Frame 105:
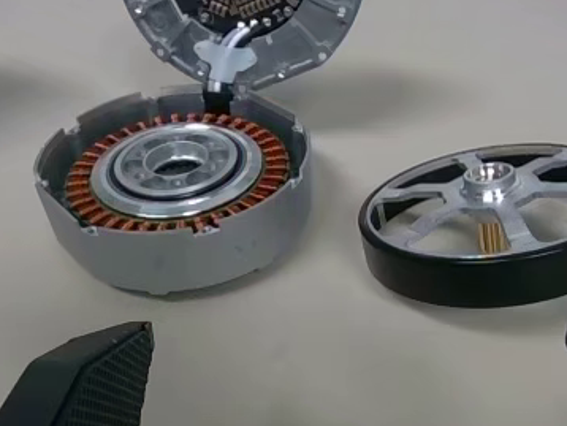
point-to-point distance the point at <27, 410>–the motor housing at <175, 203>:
0.133 m
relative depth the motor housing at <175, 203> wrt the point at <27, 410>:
0.130 m
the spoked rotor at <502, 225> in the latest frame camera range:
0.169 m
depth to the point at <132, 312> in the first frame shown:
0.194 m
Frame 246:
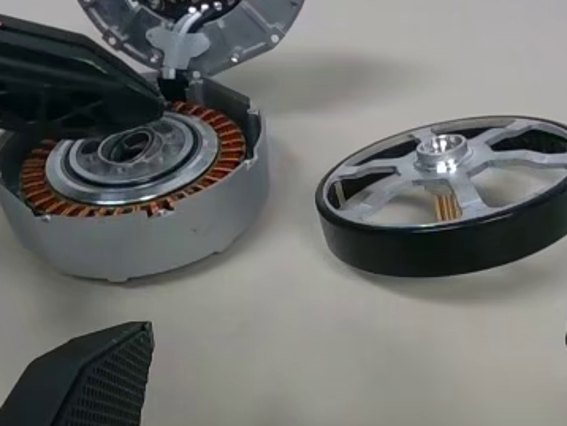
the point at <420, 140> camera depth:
0.216 m
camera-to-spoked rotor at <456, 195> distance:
0.171 m
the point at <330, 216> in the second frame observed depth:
0.184 m
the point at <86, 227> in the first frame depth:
0.188 m
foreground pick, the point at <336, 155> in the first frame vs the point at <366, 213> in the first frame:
The point at <366, 213> in the first frame
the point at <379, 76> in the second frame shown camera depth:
0.285 m
